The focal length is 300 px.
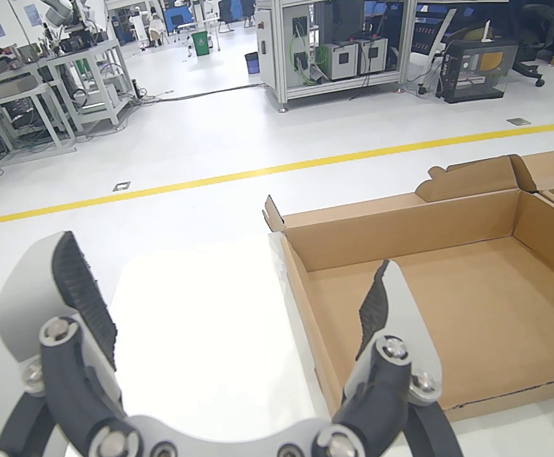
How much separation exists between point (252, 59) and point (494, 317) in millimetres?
4723

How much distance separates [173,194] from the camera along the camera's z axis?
1.958 meters

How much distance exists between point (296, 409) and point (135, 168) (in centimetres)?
247.0

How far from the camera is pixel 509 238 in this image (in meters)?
0.441

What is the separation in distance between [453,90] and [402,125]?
2.240 feet

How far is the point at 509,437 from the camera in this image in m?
0.251

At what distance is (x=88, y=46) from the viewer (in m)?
3.057

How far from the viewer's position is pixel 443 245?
432 mm

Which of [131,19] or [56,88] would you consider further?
[131,19]

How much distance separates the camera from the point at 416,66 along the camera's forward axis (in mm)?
3148

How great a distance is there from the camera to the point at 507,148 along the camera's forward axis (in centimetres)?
210.4

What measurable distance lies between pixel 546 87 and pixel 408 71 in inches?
46.58

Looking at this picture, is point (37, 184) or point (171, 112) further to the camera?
point (171, 112)

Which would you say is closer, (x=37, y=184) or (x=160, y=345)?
(x=160, y=345)

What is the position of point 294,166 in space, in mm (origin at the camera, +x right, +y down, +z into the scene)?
(116, -420, 2125)

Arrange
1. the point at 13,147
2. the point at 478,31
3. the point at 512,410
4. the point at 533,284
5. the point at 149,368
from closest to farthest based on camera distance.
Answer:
the point at 512,410 → the point at 149,368 → the point at 533,284 → the point at 478,31 → the point at 13,147

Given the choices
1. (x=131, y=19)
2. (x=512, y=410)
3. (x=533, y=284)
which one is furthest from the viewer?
(x=131, y=19)

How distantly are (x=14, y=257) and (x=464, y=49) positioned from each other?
3.596 m

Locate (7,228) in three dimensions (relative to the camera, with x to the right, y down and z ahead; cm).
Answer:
(-188.0, -1.5, 179.7)

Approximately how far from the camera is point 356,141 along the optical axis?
7.714 ft

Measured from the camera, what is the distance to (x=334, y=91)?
3218 mm

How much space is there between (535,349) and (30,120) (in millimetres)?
4610

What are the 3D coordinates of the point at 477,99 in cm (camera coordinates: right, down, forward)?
(167.5, -108.2, 278.0)
